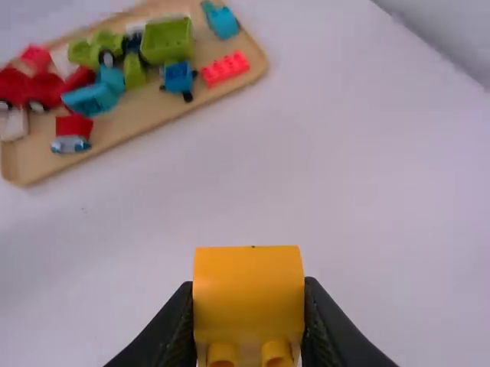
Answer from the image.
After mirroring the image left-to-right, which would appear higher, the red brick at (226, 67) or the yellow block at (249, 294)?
the red brick
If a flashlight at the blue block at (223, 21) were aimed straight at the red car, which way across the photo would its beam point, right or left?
left
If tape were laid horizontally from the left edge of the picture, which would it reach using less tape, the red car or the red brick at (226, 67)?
the red car
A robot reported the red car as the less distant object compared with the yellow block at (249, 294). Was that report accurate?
no
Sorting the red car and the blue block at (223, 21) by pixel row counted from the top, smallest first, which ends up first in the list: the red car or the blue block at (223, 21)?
the blue block
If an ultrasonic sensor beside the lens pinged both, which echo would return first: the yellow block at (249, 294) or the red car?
the yellow block
